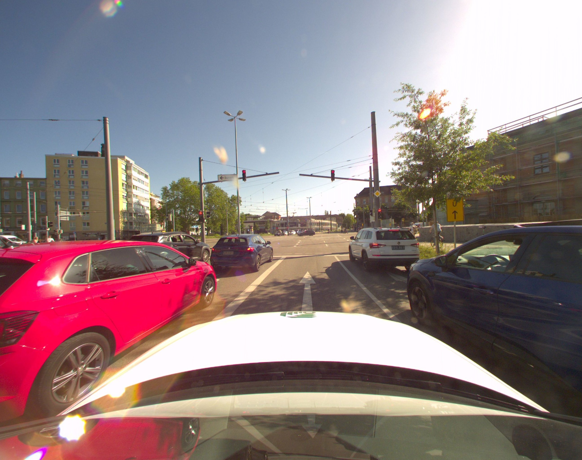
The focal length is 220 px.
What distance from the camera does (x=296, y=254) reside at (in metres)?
14.1

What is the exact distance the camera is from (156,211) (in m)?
65.7

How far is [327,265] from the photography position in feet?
31.5

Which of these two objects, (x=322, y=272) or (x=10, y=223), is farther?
(x=10, y=223)

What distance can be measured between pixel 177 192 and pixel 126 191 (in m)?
14.1

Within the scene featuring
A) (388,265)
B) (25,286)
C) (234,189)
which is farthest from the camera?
(234,189)

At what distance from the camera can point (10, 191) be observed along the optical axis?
53.7m

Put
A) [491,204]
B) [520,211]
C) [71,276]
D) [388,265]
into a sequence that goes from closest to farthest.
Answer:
[71,276], [388,265], [520,211], [491,204]

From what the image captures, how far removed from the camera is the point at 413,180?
31.1 feet

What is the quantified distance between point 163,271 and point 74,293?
1.21m

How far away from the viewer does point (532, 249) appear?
194cm

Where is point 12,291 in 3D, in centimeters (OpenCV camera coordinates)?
(-221, 48, 170)

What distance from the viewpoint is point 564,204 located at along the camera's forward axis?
23979mm

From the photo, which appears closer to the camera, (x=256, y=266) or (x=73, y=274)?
(x=73, y=274)

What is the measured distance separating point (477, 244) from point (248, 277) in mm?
6303

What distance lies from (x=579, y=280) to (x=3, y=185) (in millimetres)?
90952

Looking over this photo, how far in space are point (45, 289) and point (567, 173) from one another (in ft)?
128

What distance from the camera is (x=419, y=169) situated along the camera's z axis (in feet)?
27.7

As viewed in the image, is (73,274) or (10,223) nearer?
(73,274)

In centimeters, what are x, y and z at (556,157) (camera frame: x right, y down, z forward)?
(2828, -756, 2351)

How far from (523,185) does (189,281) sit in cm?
3785

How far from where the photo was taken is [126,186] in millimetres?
63391

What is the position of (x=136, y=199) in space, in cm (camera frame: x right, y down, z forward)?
(-4848, -885, 6657)
